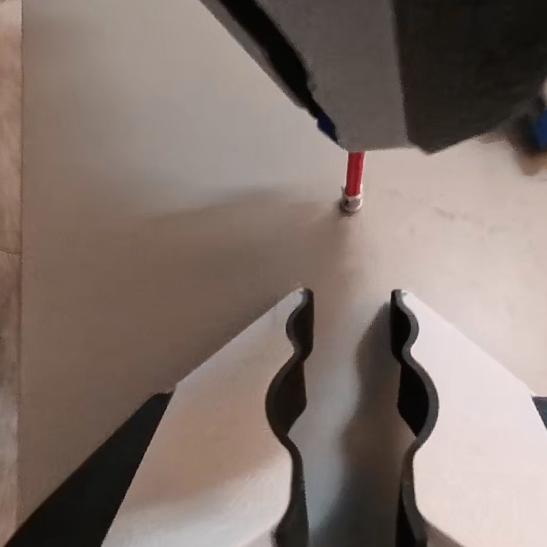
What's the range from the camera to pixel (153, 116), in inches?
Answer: approx. 7.5 in
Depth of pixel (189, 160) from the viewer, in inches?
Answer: approx. 7.2 in
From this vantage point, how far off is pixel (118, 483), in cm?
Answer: approx. 7.7 cm
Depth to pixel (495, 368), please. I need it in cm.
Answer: approx. 9.3 cm
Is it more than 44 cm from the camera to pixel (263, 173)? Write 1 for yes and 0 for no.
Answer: 0
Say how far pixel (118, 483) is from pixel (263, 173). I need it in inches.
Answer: approx. 4.8 in
